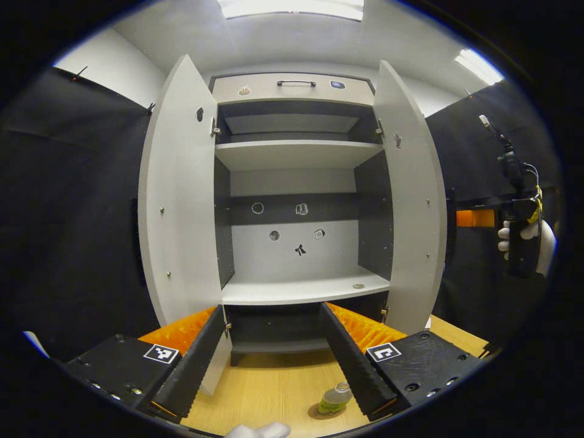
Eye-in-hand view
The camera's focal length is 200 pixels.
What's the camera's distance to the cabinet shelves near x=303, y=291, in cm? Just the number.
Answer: 48.7
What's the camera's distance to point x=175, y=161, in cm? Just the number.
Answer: 24.6
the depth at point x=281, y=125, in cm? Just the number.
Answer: 62.3
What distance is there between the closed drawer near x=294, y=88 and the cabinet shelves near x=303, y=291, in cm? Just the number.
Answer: 64.1
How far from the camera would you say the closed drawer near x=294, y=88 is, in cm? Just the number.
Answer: 43.8
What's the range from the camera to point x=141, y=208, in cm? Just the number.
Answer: 17.9
